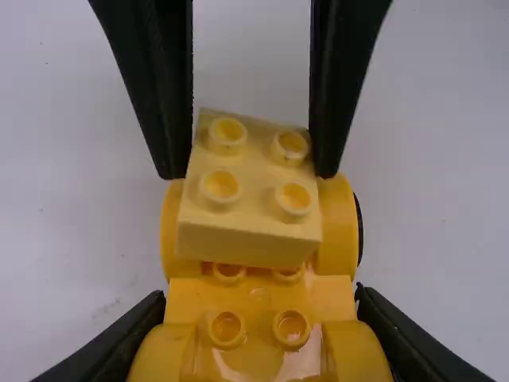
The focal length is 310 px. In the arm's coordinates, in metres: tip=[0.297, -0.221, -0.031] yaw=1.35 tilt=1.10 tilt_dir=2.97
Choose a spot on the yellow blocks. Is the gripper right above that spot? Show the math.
Yellow blocks: at (258, 294)
Where the gripper would land: (262, 306)
Gap right in the picture ≈ 0.000 m
Gap up in the picture ≈ -0.001 m
Picture right, in the arm's axes = (cos(yaw), sin(yaw)) = (cos(1.35), sin(1.35)) = (0.219, 0.976)
Picture up, in the arm's axes = (-sin(yaw), cos(yaw)) = (-0.976, 0.219)
Move = gap right × picture right + gap up × picture up = 0.000 × (0.219, 0.976) + (-0.001) × (-0.976, 0.219) = (0.001, 0.000) m
Target = tip + move = (0.297, -0.221) + (0.001, 0.000) = (0.298, -0.221) m
Length of the move = √(0.001² + 0.000²) = 0.001 m
Lined up (within 0.02 m)? 0.001 < 0.02, so yes
